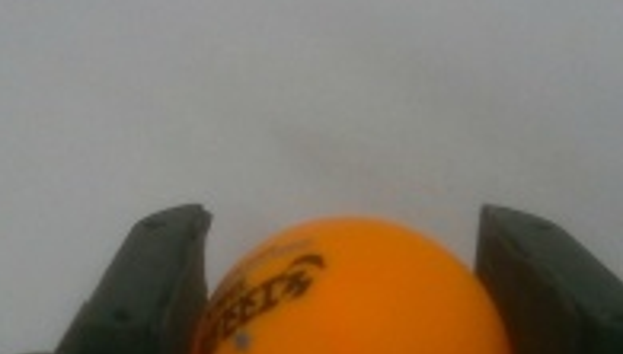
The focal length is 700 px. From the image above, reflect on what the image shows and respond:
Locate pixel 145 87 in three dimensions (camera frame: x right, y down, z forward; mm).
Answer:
(-35, -19, 147)

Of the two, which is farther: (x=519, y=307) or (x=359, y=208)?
(x=359, y=208)

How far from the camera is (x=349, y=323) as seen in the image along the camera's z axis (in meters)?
0.071

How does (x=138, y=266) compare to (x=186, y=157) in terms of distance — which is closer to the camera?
(x=138, y=266)

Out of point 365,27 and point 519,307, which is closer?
point 519,307

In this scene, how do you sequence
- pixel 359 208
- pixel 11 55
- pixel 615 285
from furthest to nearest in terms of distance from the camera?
1. pixel 11 55
2. pixel 359 208
3. pixel 615 285

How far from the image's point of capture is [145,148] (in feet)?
0.454

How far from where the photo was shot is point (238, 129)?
0.462 feet

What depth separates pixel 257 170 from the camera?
0.135m

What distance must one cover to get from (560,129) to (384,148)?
0.035m

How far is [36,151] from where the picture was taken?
0.138 meters

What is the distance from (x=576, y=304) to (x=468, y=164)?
0.065 metres

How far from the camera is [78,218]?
12.9 cm

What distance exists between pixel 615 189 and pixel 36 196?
0.110 metres

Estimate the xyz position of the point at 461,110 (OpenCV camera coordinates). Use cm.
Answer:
(3.0, -1.3, 14.3)

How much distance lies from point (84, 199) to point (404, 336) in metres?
0.081

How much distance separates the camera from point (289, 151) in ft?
0.452

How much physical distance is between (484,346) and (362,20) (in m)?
0.097

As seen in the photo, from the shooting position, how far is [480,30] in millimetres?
155

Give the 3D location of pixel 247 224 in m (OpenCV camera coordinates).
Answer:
(-0.012, 0.009, 0.129)

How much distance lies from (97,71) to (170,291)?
8.8 centimetres

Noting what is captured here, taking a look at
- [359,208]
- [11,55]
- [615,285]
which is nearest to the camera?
[615,285]

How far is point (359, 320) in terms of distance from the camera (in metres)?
0.072
